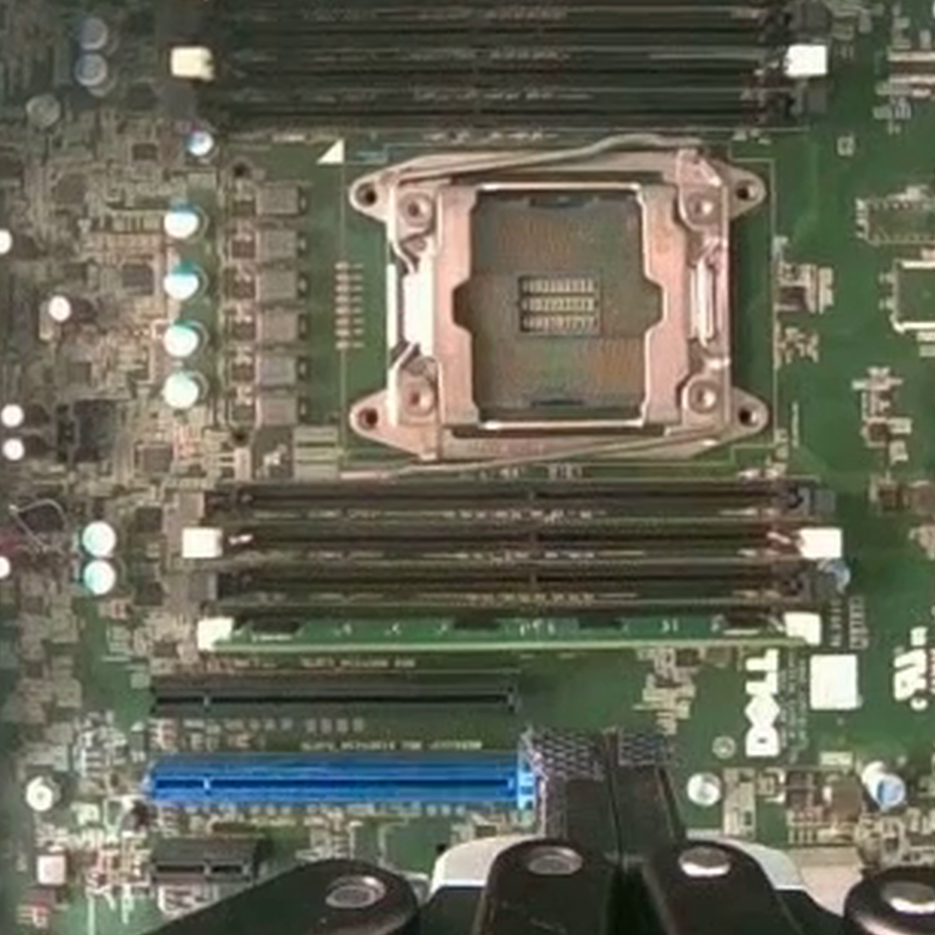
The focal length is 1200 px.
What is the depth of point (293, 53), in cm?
30.0
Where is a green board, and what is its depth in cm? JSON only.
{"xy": [906, 239], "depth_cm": 30.1}
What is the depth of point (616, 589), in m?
0.297
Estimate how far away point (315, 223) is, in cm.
30.0
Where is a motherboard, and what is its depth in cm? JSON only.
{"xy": [467, 330], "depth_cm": 29.7}
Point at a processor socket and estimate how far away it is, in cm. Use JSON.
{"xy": [555, 275], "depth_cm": 29.8}
